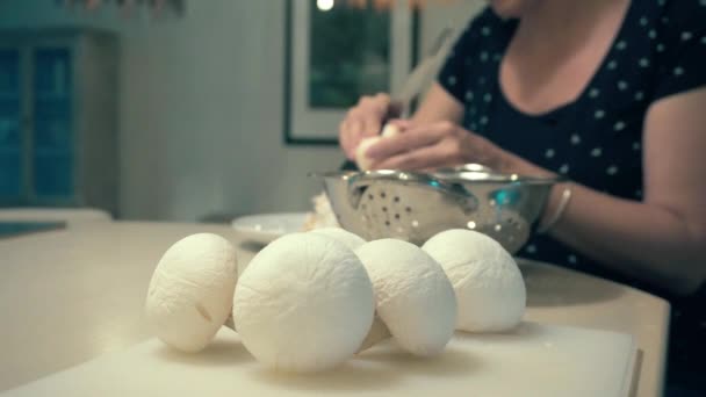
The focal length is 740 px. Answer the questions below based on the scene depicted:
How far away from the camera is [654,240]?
2.55 feet

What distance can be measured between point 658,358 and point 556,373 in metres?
0.10

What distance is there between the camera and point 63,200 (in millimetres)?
3129

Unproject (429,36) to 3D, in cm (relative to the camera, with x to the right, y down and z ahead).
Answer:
(31, -66, 300)

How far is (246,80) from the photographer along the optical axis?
3.17 metres

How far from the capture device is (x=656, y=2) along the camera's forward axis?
0.93 meters

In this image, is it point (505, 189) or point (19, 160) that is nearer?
point (505, 189)

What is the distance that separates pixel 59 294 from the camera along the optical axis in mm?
550

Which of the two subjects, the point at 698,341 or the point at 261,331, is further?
the point at 698,341

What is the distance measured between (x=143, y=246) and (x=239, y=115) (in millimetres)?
2418

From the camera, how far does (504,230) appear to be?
64cm

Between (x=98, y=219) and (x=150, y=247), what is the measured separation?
41 cm

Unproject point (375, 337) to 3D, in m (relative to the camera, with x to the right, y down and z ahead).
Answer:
(0.01, 0.07, 0.37)

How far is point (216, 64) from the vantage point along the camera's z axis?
126 inches

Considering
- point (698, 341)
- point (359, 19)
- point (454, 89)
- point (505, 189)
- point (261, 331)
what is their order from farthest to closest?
point (359, 19), point (454, 89), point (698, 341), point (505, 189), point (261, 331)

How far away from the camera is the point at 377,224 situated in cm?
65

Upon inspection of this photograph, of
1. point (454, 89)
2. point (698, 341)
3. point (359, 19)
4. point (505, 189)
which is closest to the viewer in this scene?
point (505, 189)

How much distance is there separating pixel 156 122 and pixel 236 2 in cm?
64

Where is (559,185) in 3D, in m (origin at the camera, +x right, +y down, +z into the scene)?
(0.21, -0.01, 0.75)

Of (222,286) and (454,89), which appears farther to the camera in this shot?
(454,89)

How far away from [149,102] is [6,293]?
2.85m

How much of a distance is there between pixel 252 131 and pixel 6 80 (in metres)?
1.10

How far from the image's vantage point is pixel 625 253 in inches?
31.2
